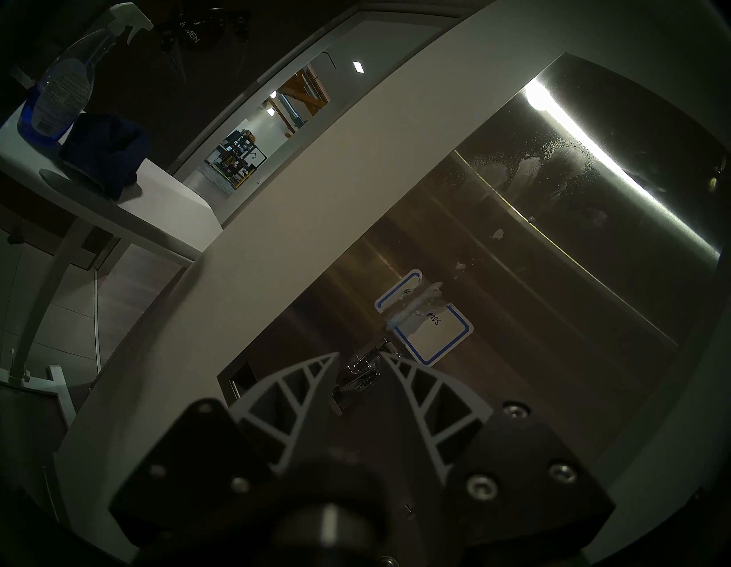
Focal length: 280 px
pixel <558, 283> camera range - 22.5 cm
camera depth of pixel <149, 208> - 52.5 cm
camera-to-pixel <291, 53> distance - 145.1 cm
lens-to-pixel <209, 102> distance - 137.4 cm
